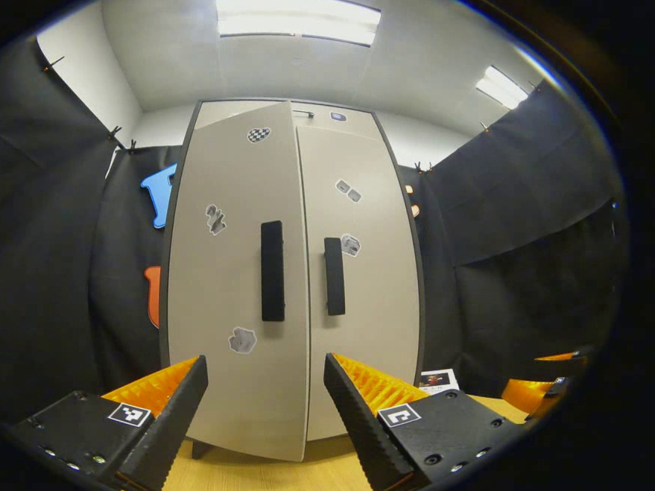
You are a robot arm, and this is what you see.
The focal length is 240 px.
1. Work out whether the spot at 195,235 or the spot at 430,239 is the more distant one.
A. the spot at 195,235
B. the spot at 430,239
B
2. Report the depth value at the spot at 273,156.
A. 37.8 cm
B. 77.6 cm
A
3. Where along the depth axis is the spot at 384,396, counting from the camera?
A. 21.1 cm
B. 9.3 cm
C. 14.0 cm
B
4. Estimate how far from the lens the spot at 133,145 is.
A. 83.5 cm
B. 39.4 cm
A
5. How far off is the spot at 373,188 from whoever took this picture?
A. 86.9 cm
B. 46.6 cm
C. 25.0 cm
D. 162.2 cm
B
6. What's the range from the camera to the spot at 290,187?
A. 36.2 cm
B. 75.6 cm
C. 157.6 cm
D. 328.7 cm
A
